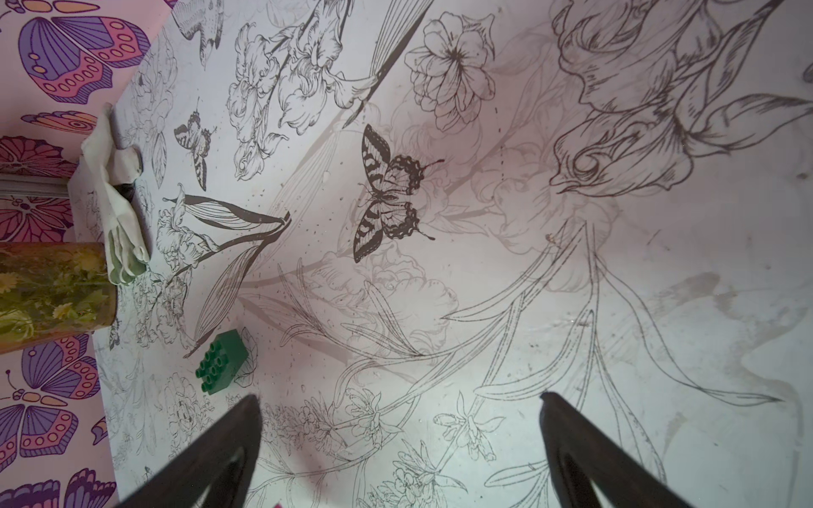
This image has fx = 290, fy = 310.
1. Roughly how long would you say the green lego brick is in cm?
Looks like 6.6 cm.
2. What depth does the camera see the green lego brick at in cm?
The camera is 28.5 cm from the green lego brick.
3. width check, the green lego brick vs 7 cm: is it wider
No
